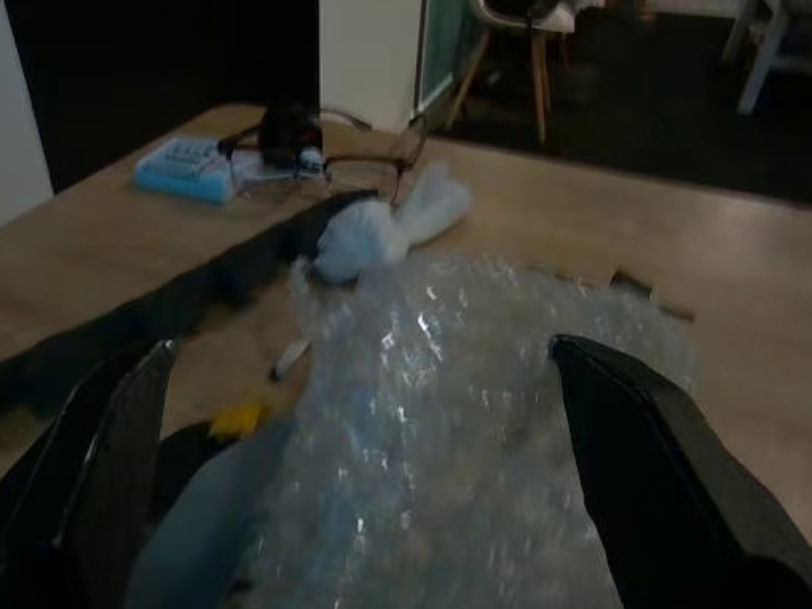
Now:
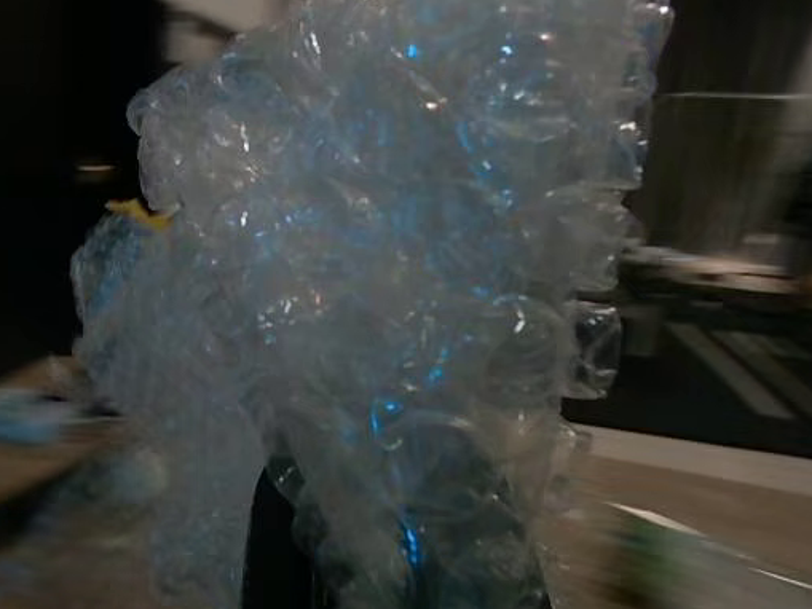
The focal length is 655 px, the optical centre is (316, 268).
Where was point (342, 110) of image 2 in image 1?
moved
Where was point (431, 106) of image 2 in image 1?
moved
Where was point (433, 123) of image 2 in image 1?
moved
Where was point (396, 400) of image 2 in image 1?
moved
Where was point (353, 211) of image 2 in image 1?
moved
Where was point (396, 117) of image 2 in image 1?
moved
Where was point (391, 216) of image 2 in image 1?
moved
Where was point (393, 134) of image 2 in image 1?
moved
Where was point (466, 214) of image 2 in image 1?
moved
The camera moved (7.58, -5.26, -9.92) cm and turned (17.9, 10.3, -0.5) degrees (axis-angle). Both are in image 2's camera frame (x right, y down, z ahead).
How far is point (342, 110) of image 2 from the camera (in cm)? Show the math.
Match in image 1: it moved, so can't triangulate
Depth: about 9.7 cm
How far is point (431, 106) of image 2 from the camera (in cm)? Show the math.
Match in image 1: it moved, so can't triangulate
Depth: about 8.9 cm
